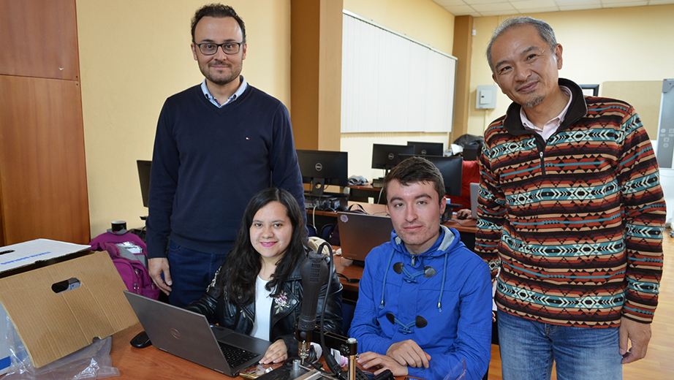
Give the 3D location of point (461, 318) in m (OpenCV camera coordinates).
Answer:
(0.39, 0.40, 1.42)

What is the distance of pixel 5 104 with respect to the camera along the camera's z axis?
2.18 m

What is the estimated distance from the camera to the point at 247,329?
1.68 metres

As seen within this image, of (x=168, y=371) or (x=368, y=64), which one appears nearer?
(x=168, y=371)

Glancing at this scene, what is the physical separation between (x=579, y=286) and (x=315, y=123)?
389 cm

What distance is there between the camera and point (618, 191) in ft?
4.18

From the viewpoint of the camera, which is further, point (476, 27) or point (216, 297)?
point (476, 27)

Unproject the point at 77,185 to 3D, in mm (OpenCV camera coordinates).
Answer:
(-1435, -22, 2521)

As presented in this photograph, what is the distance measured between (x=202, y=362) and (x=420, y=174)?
0.87m

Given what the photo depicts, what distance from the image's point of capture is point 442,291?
144cm

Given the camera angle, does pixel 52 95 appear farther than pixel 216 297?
Yes

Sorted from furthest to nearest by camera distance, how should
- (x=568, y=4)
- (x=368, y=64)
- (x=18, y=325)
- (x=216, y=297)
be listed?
(x=568, y=4) > (x=368, y=64) > (x=216, y=297) > (x=18, y=325)

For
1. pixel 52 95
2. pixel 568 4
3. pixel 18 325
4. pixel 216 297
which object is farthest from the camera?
pixel 568 4

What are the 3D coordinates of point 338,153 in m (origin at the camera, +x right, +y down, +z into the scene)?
(0.01, -0.30, 3.72)

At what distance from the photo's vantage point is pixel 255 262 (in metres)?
1.70

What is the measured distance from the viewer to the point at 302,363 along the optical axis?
114 cm

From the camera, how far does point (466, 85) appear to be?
366 inches

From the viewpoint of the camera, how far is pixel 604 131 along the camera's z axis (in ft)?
4.14

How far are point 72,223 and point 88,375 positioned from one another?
4.99ft

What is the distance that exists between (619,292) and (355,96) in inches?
194

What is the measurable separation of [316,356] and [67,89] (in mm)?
2078

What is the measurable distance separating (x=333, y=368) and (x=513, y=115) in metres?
0.93

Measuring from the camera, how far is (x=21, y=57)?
7.24 ft
